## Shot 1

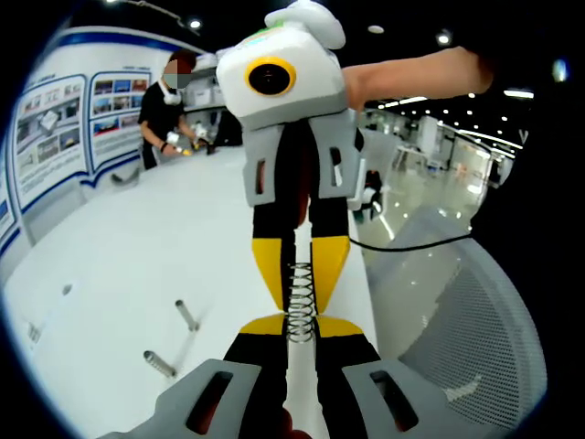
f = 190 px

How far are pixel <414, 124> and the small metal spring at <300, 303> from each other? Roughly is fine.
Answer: 6444 mm
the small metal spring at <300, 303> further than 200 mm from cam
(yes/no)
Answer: no
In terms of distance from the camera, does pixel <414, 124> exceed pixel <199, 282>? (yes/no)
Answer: yes
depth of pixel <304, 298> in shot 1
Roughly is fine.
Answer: 111 mm
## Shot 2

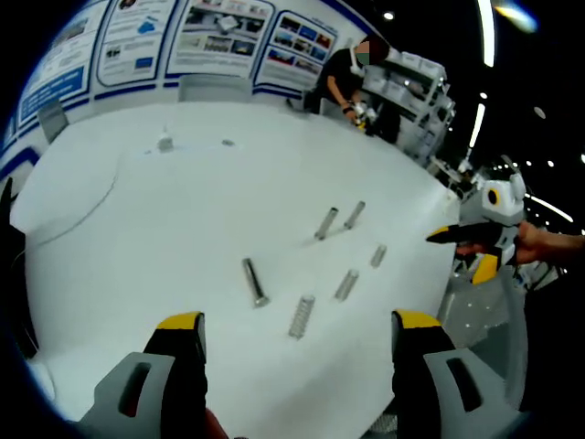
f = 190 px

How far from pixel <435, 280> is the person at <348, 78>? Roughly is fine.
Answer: 1481 mm
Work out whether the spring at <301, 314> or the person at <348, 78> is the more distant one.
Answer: the person
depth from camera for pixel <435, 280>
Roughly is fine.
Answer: 321 mm
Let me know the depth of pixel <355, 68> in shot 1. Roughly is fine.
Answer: 154 mm
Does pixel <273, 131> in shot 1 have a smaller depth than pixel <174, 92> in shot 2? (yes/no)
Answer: yes
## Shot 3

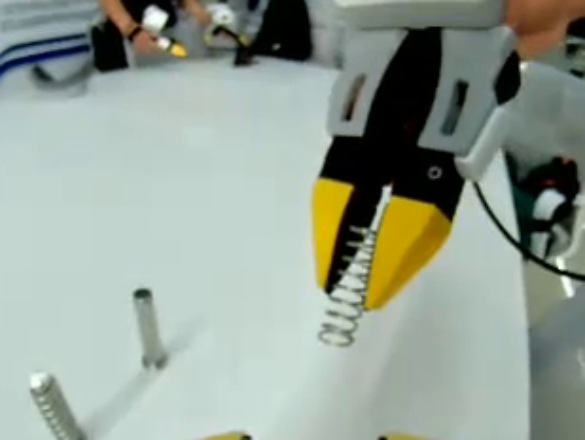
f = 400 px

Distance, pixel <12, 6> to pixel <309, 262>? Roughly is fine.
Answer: 2252 mm
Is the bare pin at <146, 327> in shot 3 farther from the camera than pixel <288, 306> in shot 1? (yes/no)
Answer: yes
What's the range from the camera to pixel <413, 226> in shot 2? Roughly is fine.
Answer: 456 mm
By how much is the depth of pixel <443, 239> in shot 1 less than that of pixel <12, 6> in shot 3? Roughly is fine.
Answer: 1311 mm
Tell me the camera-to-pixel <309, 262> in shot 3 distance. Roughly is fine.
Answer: 352 mm
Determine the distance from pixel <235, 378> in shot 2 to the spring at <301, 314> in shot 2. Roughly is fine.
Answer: 101 mm
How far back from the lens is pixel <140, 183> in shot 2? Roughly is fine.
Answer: 252 mm
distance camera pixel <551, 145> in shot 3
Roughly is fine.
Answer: 1015 mm
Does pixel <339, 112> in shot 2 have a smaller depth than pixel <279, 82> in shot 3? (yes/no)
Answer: no
